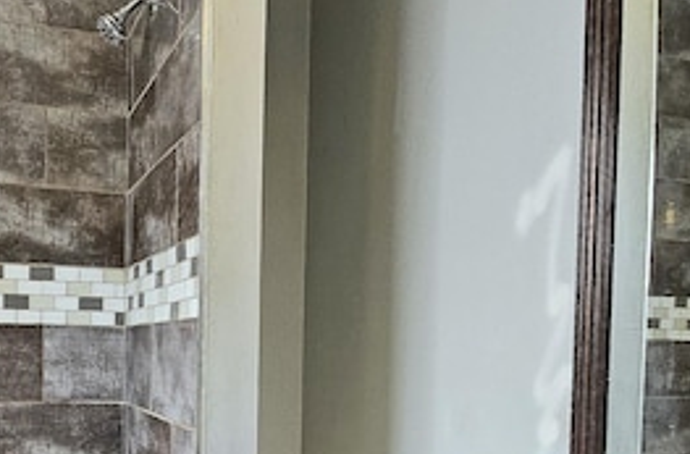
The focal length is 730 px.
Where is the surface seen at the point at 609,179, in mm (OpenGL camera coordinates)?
(425, 64, -1407)

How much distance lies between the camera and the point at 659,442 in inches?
50.1

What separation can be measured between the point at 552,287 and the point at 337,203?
3.14ft

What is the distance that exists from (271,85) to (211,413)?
4.47ft

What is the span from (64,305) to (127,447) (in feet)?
1.55

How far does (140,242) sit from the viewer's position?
2050 mm

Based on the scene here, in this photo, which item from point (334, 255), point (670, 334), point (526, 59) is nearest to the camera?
point (670, 334)

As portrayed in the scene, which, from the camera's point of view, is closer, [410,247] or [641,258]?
[641,258]

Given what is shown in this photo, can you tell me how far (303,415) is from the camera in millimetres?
2419

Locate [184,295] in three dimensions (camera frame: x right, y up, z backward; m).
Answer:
(-0.37, -0.16, -1.64)

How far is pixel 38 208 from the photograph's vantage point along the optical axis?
2.08m

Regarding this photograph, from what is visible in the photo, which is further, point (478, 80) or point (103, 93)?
point (103, 93)

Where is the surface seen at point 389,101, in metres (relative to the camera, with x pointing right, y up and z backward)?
(0.09, 0.32, -2.12)

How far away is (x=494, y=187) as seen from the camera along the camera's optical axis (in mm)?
1690

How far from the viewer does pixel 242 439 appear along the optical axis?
149cm

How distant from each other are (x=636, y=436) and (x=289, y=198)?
1445 mm

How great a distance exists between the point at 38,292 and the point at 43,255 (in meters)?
0.11

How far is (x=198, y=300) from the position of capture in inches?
60.1

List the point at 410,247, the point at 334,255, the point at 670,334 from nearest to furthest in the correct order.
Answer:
1. the point at 670,334
2. the point at 410,247
3. the point at 334,255

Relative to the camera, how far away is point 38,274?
80.9 inches

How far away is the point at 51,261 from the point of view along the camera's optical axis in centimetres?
208

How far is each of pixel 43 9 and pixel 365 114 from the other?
999 mm

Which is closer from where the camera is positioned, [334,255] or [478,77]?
[478,77]
